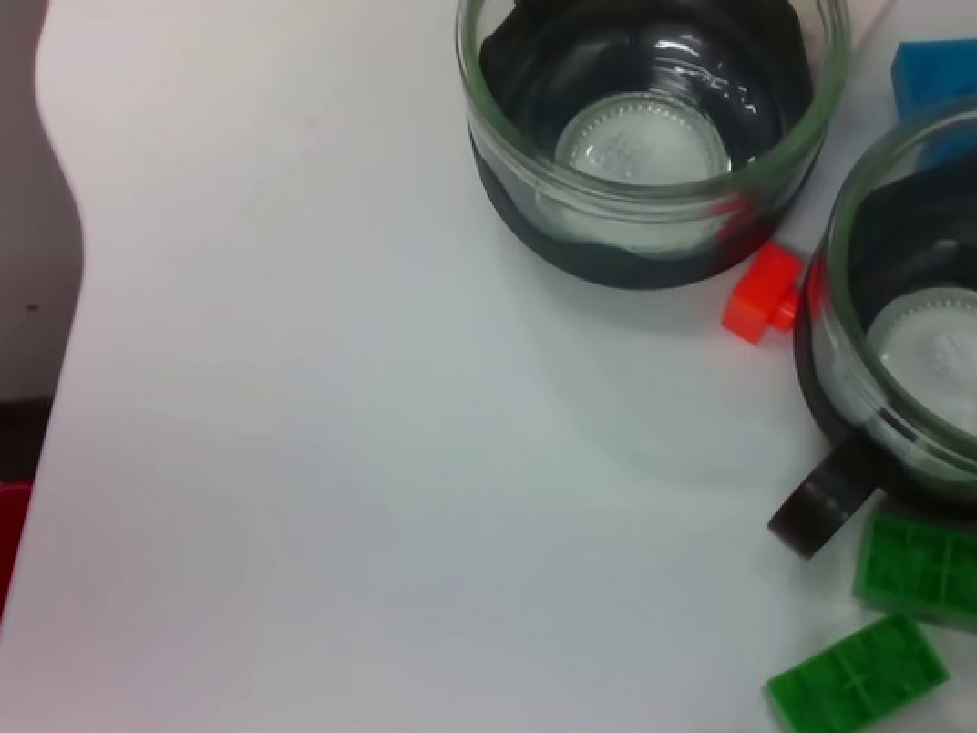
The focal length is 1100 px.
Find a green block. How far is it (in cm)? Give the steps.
Pixel: (881, 666)
Edges: (784, 722), (928, 642)
Span in the image = sqrt((928 - 784)^2 + (722 - 642)^2) = 165 px
True span ≈ 3.3 cm
Depth = focal length * true span / span in the image = 1100 * 3.3 / 165 = 22.0 cm
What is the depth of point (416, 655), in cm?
22.6
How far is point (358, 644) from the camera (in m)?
0.227
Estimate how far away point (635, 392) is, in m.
0.245
